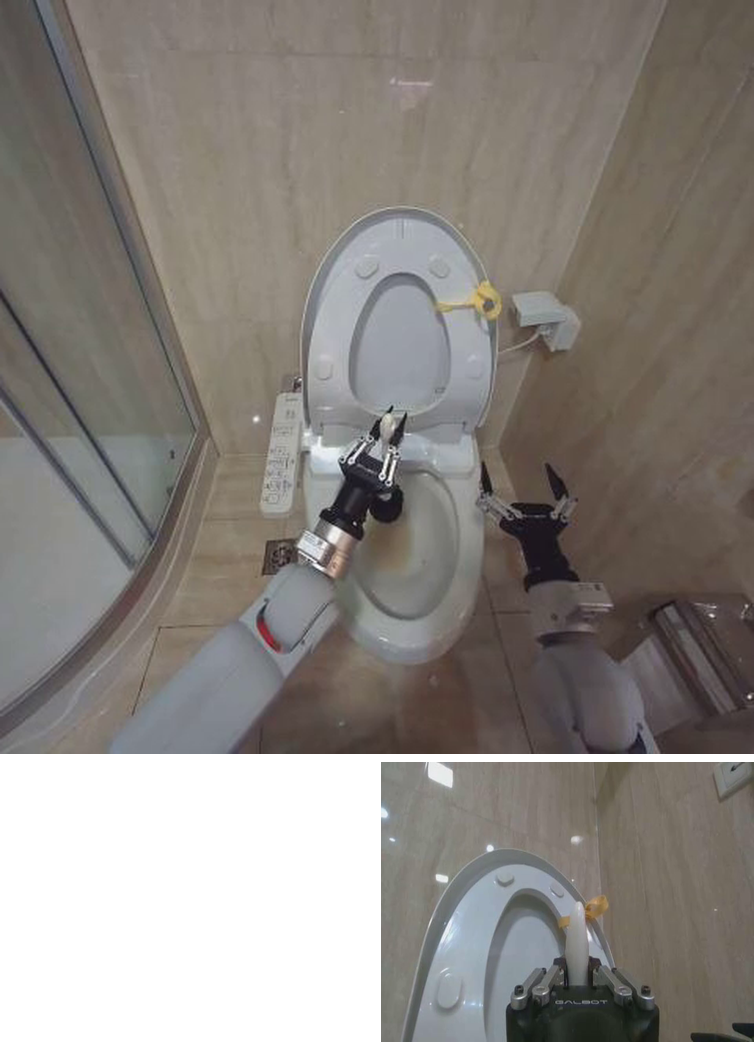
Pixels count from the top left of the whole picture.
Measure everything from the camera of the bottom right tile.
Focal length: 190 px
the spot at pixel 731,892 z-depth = 0.522 m
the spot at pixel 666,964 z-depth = 0.653 m
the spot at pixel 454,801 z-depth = 0.683 m
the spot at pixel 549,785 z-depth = 0.970 m
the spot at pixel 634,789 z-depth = 0.915 m
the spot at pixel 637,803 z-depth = 0.881 m
